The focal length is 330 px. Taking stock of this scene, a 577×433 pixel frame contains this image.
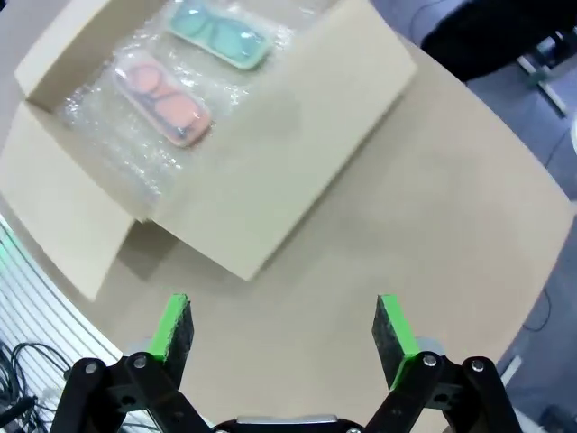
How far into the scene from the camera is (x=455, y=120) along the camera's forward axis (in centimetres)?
40.1

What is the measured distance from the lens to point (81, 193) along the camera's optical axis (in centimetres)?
28.6

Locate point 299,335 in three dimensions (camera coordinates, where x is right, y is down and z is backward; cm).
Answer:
(1.3, 13.9, -38.8)

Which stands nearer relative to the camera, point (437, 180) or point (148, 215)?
point (148, 215)

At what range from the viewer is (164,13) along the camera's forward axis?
1.289 feet

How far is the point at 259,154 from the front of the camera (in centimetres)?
31.4

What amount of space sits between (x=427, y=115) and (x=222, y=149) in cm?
28.3

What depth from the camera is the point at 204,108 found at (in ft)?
1.275

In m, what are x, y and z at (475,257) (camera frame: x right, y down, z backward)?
(0.256, 0.048, -0.395)

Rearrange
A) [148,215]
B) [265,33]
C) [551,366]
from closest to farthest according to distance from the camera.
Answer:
[148,215] < [265,33] < [551,366]

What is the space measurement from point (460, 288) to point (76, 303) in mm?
534

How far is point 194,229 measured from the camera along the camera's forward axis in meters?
0.310

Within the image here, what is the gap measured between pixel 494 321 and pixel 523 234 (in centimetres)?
13.5

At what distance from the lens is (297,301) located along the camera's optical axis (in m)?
0.390

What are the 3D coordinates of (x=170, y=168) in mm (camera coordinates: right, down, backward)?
(-148, -68, -386)

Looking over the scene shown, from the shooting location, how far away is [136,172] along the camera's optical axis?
1.272 ft

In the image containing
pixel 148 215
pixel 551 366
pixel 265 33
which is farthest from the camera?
pixel 551 366

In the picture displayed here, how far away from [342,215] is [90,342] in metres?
0.394

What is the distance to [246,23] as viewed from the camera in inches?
14.51

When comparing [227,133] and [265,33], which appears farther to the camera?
[265,33]

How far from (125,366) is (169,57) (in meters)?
0.426

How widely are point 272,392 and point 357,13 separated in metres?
0.474
